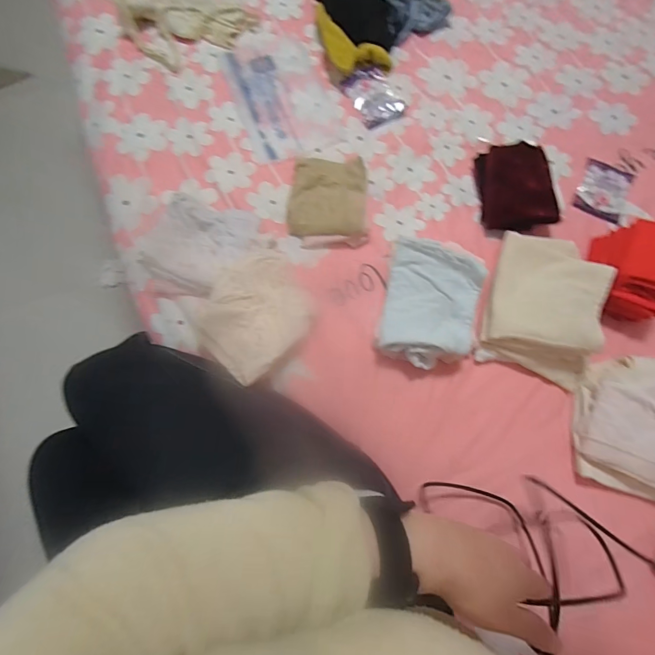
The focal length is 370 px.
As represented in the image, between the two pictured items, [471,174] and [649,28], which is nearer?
[471,174]

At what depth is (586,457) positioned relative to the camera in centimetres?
48.0

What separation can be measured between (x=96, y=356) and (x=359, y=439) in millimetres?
378

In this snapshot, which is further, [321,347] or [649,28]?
[649,28]

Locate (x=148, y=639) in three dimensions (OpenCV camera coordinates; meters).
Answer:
(-0.076, 0.132, 0.157)

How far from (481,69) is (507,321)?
0.48 metres

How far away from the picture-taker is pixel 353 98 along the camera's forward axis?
2.119 feet

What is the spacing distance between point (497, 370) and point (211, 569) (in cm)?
46.6

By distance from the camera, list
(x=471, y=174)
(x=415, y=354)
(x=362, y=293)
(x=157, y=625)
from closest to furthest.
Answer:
(x=157, y=625) → (x=415, y=354) → (x=362, y=293) → (x=471, y=174)

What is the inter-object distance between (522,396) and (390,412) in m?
0.19

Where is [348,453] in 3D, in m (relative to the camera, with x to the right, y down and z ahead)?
(0.026, 0.154, 0.458)

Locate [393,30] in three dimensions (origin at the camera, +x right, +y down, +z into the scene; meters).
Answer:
(0.121, -0.540, 0.679)

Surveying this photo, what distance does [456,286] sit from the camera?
20.61 inches

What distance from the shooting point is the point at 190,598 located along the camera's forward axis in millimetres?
172

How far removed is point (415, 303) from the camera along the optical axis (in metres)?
0.52

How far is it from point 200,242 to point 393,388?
13.62 inches

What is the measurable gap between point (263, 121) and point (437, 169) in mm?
305

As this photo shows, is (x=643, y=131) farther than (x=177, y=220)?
Yes

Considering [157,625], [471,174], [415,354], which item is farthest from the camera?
[471,174]

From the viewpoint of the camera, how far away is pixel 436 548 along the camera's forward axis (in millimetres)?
241

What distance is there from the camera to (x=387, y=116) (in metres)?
0.64

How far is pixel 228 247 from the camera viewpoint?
0.53m

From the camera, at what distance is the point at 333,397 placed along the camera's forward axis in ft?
1.72
